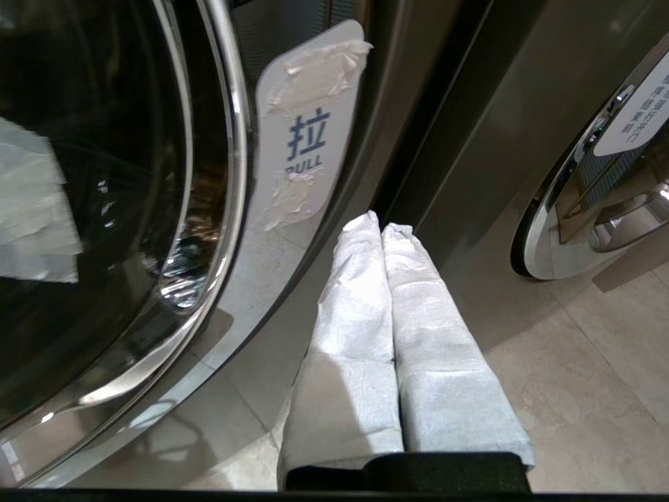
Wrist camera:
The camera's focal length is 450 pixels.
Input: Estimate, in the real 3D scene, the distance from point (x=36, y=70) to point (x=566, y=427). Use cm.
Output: ~92.1 cm
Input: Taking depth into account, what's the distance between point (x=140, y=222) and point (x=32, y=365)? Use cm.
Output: ~10.0 cm
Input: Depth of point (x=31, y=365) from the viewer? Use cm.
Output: ~22.0 cm
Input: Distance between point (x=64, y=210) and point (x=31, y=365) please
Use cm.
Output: ~10.2 cm
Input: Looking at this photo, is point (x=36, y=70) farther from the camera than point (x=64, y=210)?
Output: no
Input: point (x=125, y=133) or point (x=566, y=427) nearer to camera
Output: point (x=125, y=133)
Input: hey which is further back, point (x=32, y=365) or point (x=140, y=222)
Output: point (x=32, y=365)
